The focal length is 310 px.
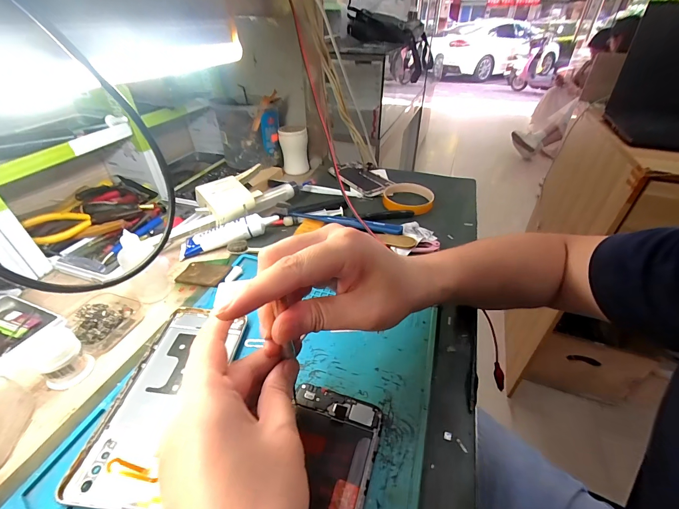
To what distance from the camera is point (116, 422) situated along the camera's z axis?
233 mm

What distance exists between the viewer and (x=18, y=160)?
0.346 m

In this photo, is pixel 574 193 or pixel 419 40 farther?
pixel 419 40

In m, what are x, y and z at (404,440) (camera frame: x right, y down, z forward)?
(0.048, 0.137, 0.229)

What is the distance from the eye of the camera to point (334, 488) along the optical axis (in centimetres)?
20.0

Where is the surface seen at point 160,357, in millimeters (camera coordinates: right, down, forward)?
(-159, 92, 277)

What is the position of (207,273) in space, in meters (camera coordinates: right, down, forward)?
(-0.158, 0.023, 0.374)

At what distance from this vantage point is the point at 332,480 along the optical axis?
0.667ft

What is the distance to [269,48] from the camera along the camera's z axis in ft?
1.675

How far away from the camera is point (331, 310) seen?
19.5 cm

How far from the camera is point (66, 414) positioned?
25.1cm

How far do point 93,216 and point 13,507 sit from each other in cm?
33.5

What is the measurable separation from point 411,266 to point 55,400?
312 millimetres

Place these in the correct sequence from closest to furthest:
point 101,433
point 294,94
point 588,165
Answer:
point 101,433, point 294,94, point 588,165

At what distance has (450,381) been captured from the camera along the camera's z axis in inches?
10.50

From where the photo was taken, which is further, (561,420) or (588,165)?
(561,420)

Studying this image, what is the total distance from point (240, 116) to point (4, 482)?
0.520m

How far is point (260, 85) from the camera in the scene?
0.633 metres

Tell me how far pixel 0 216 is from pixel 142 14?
0.300 m

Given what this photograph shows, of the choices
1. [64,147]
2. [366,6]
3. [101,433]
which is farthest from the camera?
[366,6]

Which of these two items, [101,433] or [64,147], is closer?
[101,433]

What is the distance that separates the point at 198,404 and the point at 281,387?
5.8cm

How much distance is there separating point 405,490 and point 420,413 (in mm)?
53
